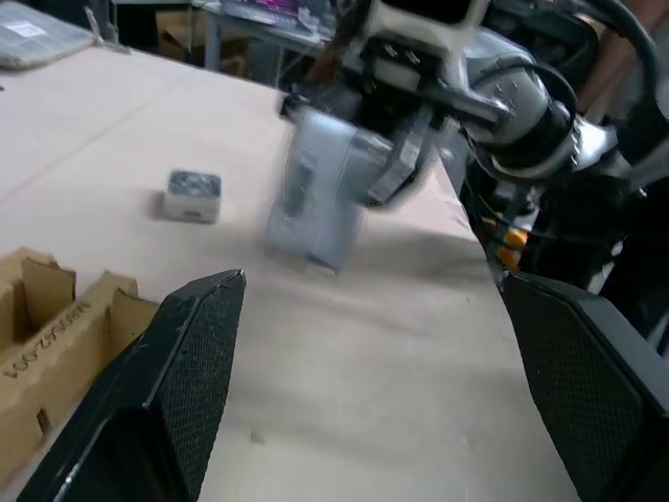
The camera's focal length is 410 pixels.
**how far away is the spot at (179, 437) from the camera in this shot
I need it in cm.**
The camera is 6.2 cm from the spot at (179, 437).

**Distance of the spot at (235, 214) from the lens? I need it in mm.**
That's 345 mm.

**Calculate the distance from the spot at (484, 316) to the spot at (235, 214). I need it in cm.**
approx 21.8 cm

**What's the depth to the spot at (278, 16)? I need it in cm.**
144.7 cm, roughly.

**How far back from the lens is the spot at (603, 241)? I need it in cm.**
Roughly 34.9 cm.

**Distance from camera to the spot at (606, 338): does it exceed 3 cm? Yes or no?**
Yes.

